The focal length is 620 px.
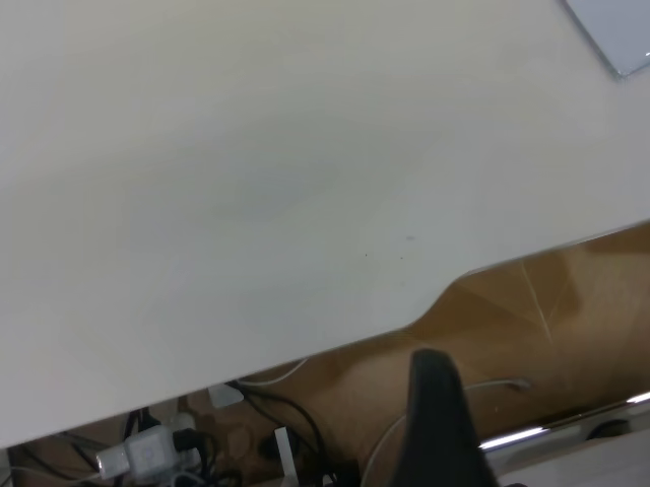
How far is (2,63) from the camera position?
462 millimetres

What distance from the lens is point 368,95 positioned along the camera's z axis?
0.456 metres

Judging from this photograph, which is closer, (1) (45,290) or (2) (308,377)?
(1) (45,290)

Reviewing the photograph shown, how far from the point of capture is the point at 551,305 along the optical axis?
3.994ft

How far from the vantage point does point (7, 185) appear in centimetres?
43.4

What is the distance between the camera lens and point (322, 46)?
1.537 ft

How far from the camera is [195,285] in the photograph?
16.31 inches

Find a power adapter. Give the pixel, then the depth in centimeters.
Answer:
(147, 459), 118.8 centimeters

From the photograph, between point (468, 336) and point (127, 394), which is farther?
point (468, 336)

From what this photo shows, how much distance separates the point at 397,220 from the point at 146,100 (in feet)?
0.660

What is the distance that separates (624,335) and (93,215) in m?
1.091

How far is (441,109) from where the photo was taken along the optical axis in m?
0.453

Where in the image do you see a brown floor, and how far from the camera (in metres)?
(569, 303), 1.220 metres

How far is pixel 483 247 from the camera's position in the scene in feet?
1.389

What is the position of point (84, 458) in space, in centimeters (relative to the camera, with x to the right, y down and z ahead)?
(-50.5, 42.5, 128.5)

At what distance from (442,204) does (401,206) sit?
0.028 meters

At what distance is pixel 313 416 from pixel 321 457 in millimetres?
81

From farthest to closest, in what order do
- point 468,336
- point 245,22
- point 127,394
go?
point 468,336 → point 245,22 → point 127,394

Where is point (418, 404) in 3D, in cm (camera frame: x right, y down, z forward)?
(1.4, 2.5, 10.3)
